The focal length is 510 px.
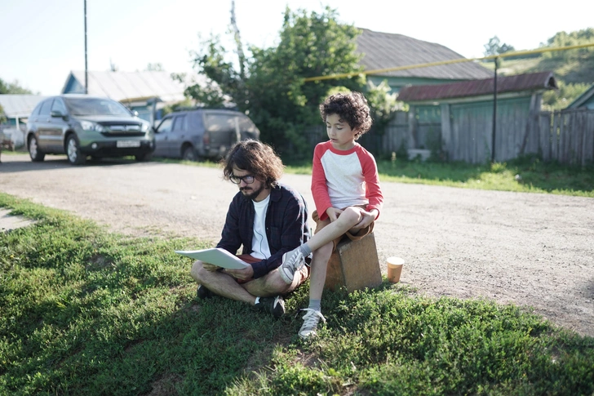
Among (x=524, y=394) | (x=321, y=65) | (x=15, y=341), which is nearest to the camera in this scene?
(x=524, y=394)

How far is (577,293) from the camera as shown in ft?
11.5

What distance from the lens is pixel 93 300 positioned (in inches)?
173

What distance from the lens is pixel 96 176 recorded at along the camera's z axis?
415 inches

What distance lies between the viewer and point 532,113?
12.1 m

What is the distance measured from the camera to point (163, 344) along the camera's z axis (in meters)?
3.58

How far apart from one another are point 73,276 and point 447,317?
3.60 m

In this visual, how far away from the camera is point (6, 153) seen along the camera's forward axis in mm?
19312

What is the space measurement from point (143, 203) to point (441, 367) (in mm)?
5779

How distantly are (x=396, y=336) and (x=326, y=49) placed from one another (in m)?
15.2

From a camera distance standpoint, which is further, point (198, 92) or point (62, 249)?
point (198, 92)

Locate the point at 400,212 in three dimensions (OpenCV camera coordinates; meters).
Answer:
(1.41, 0.20, 6.89)

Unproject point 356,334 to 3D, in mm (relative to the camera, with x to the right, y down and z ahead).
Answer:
(381, 865, 3207)

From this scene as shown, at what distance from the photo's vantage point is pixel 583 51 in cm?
3531

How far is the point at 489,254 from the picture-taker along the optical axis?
4633 mm

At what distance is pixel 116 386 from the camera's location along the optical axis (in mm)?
3344

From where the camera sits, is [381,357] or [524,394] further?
[381,357]

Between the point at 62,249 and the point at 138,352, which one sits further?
the point at 62,249

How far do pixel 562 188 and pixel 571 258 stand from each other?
5.52 metres

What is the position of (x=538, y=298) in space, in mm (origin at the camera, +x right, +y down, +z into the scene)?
(1660, 689, 3467)

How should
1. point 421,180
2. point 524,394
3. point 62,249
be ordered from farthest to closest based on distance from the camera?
point 421,180
point 62,249
point 524,394

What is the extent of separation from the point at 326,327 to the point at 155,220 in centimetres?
374

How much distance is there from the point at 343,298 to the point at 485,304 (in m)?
0.96
